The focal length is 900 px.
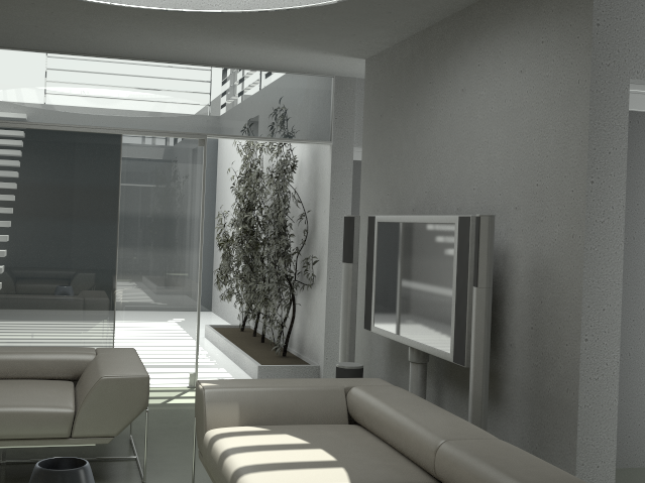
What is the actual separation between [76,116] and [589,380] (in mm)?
4780

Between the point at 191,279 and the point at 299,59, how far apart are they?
2015mm

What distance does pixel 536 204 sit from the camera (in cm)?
439

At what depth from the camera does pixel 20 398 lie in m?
4.65

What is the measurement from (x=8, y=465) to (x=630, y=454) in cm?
326

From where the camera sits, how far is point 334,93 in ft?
25.5

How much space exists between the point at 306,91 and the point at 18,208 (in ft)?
8.46

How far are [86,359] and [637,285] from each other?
10.2 feet

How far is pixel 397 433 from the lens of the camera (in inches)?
152

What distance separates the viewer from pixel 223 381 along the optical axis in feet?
14.9

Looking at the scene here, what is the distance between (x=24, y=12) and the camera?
5.76 meters

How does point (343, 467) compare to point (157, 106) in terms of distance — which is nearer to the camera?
point (343, 467)

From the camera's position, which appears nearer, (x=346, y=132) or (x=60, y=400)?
(x=60, y=400)

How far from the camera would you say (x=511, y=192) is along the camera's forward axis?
4638mm

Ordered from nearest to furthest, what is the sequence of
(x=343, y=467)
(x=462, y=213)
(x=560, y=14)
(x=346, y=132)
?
(x=343, y=467) < (x=560, y=14) < (x=462, y=213) < (x=346, y=132)

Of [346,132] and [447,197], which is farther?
[346,132]

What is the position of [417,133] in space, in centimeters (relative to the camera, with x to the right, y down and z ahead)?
(62, -71, 590)

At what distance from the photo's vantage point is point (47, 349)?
5.35 metres

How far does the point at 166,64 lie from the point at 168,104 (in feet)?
1.10

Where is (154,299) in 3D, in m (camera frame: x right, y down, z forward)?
(-1.38, 0.48, 7.36)

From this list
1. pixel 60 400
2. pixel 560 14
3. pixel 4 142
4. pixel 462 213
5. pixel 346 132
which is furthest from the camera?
pixel 346 132

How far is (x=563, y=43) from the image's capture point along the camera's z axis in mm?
4187

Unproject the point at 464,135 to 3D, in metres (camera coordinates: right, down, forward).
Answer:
(0.83, -0.62, 5.20)
